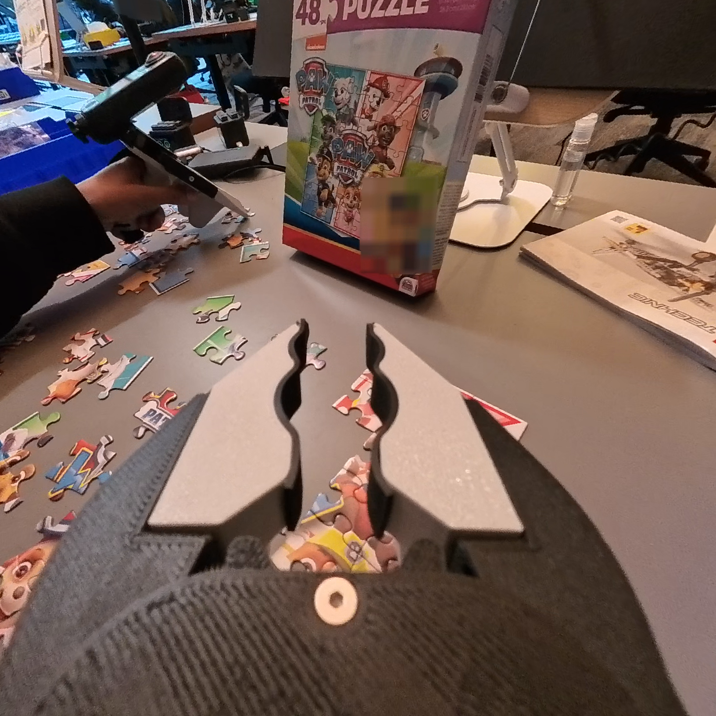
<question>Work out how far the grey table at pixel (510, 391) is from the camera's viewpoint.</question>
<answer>26.0 centimeters, roughly.</answer>
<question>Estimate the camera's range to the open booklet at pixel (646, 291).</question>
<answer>Around 30.7 centimeters.</answer>
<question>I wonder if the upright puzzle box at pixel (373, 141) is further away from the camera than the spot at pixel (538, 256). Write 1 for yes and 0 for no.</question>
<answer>0</answer>
